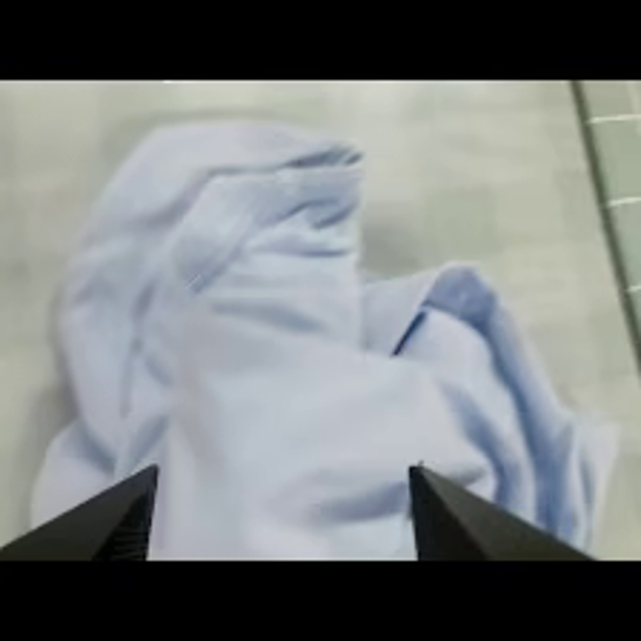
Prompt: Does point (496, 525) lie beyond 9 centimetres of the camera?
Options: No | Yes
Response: Yes

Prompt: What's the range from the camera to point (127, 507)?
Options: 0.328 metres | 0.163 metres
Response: 0.163 metres

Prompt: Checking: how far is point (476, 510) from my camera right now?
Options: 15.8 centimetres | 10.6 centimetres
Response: 15.8 centimetres

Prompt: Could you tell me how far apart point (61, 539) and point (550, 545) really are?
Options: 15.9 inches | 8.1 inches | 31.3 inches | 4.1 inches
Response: 4.1 inches

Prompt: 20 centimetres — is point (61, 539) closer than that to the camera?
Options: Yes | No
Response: Yes

